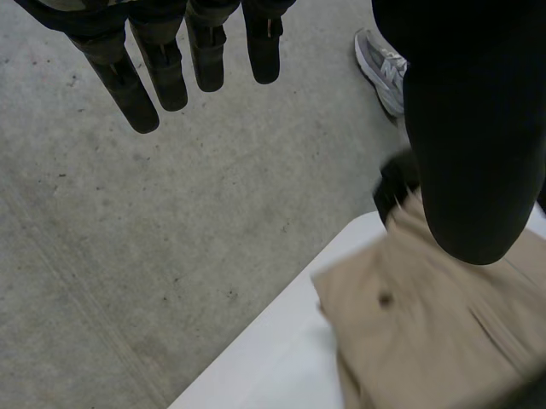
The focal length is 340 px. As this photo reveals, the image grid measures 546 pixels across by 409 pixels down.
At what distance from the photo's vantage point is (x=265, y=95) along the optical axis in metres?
0.834

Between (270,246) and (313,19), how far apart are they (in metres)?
0.706

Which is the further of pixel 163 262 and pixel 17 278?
pixel 163 262

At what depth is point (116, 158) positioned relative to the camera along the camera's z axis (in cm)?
60.1

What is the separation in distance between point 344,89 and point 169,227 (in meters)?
0.697

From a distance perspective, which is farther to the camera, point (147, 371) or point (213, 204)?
point (213, 204)

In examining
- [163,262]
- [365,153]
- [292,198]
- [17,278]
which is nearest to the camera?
[17,278]

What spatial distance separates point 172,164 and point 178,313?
28.8cm

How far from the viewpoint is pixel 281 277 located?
76.7cm

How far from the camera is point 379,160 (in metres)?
1.071

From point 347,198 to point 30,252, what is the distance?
73.6 cm

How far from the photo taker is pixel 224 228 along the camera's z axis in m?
0.705

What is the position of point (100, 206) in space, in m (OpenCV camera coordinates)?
(-0.297, -0.001, 0.571)

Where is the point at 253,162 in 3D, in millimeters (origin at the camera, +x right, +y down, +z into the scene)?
(-46, -104, 777)

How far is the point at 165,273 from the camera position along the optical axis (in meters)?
0.617

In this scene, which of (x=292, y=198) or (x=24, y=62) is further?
(x=292, y=198)

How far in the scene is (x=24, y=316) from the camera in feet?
1.598

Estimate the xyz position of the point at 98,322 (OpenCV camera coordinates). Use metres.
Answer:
(-0.285, 0.188, 0.540)

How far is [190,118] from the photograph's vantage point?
2.301ft

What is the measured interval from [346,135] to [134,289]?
2.351ft

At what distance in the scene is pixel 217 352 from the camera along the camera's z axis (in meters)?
0.647

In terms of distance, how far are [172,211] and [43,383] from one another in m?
0.329

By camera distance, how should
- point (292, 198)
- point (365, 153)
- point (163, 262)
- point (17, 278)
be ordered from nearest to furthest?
point (17, 278)
point (163, 262)
point (292, 198)
point (365, 153)
